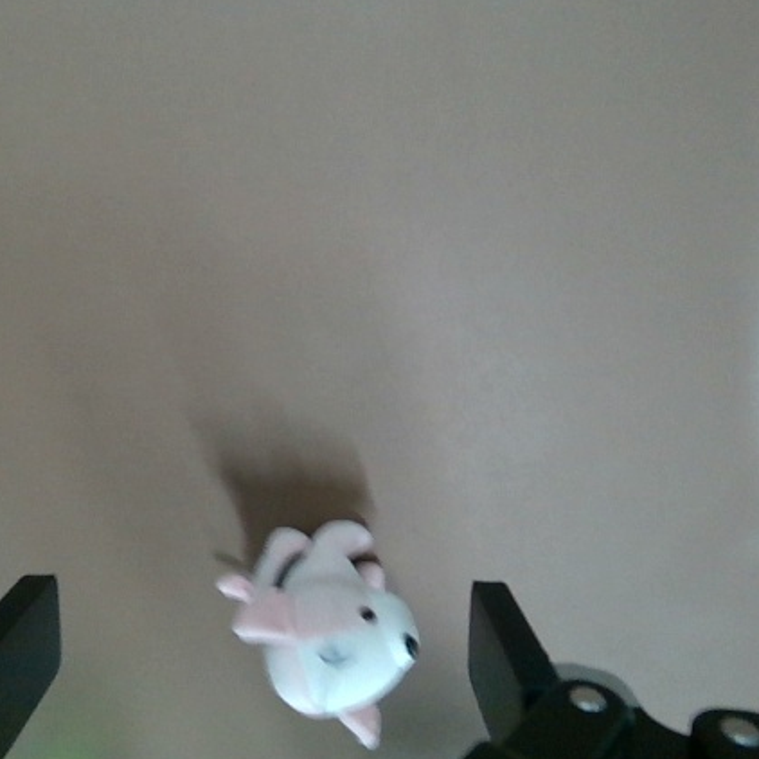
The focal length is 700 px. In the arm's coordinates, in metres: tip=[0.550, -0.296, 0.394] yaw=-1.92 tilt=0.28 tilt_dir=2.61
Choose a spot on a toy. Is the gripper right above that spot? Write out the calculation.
Toy: at (337, 639)
Going straight down, the gripper lands at: (319, 264)
Gap right in the picture ≈ 0.012 m
Gap up in the picture ≈ -0.234 m
Picture right, in the arm's axes = (cos(yaw), sin(yaw)) = (cos(-1.92), sin(-1.92)) = (-0.342, -0.940)
Picture up, in the arm's axes = (-sin(yaw), cos(yaw)) = (0.940, -0.342)
Move = gap right × picture right + gap up × picture up = 0.012 × (-0.342, -0.940) + (-0.234) × (0.940, -0.342) = (-0.224, 0.069) m
Target = tip + move = (0.550, -0.296) + (-0.224, 0.069) = (0.326, -0.227) m
Distance to move = √((-0.224)² + 0.069²) = 0.234 m
Lined up (within 0.02 m)? 0.234 ≥ 0.02, so no
